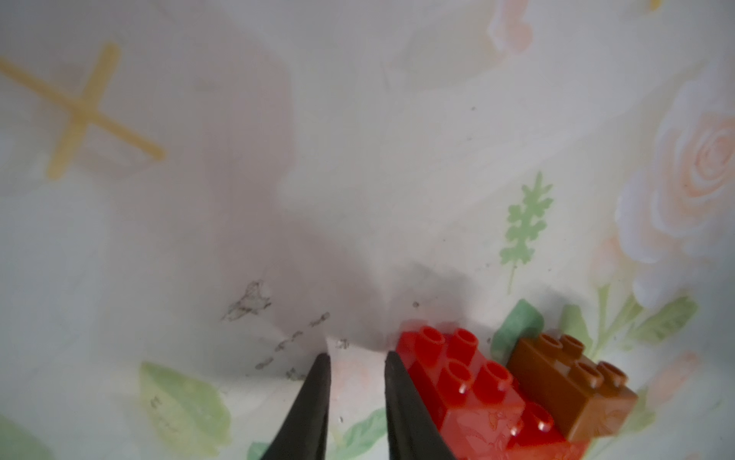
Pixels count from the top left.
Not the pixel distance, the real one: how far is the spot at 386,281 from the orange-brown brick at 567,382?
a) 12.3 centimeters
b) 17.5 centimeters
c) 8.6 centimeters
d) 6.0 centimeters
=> c
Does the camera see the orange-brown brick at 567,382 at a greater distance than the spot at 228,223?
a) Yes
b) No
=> a
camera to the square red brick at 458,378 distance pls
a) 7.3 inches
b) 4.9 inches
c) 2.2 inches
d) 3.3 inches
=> d
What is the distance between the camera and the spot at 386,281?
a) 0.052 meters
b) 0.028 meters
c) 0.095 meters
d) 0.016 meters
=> c
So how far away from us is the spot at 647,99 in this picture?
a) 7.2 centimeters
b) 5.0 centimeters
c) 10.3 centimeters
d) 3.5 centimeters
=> c
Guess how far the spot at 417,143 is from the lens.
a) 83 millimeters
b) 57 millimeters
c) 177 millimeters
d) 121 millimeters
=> a
